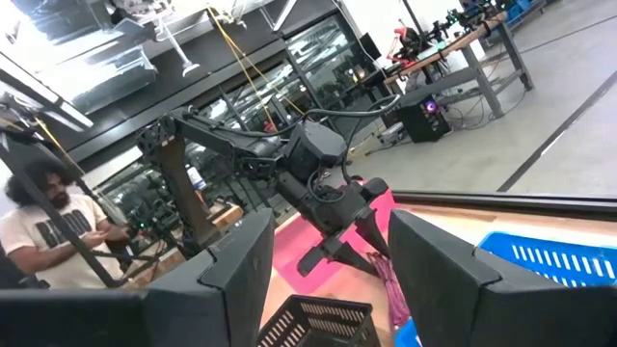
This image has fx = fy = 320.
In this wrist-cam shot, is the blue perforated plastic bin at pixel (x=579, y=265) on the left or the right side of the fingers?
right
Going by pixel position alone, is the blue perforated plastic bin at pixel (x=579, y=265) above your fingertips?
no
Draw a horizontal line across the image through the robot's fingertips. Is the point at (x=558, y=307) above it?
no
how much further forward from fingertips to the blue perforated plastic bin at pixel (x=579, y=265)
around 11.1 cm
